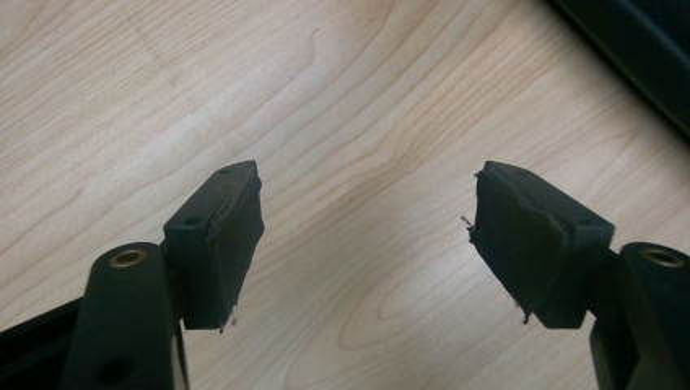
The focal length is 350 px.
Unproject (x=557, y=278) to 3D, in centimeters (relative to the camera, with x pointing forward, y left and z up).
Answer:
(7.4, -4.5, -1.8)

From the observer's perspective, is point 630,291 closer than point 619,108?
Yes

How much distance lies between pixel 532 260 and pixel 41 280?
0.202 metres

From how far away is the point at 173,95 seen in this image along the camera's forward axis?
172mm

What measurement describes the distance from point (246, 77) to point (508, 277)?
0.146 metres

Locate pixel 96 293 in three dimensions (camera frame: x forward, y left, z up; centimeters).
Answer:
(6.2, 4.4, -1.8)

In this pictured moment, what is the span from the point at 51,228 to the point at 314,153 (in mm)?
129

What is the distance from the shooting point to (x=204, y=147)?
0.169m

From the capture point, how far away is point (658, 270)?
64 millimetres

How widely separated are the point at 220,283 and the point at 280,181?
3.77 inches

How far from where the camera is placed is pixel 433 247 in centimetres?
16.5

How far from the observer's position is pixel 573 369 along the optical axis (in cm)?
15.9

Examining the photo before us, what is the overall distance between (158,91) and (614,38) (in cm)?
21.5

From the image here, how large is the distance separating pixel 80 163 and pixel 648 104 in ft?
0.918

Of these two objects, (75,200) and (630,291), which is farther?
(75,200)

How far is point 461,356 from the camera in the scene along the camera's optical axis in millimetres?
159

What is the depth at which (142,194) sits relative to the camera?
167 millimetres

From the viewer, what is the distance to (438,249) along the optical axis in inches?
6.49

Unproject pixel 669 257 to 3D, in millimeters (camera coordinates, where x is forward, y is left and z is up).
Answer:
(68, -63, -12)

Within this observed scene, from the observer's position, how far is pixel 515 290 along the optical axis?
0.088 meters

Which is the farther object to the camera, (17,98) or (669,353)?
(17,98)
